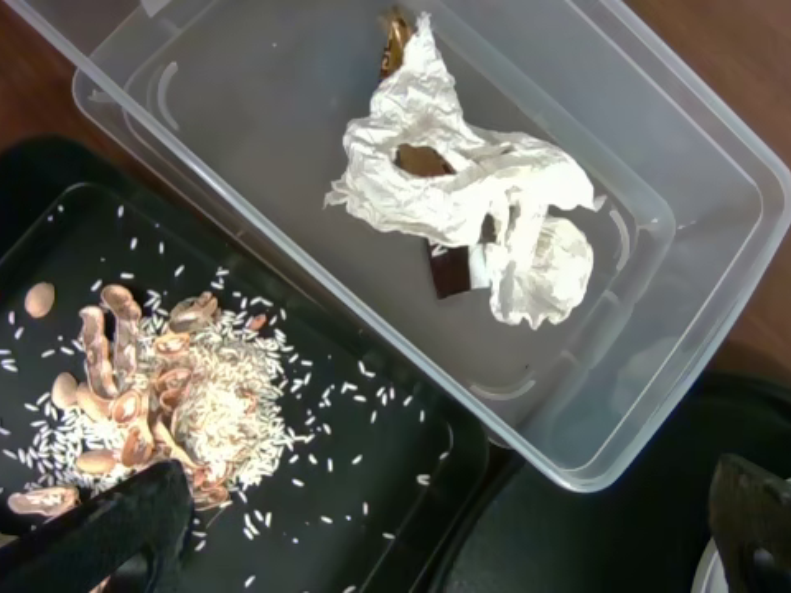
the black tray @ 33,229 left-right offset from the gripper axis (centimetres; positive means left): 21.6
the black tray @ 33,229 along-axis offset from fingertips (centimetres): 18.9
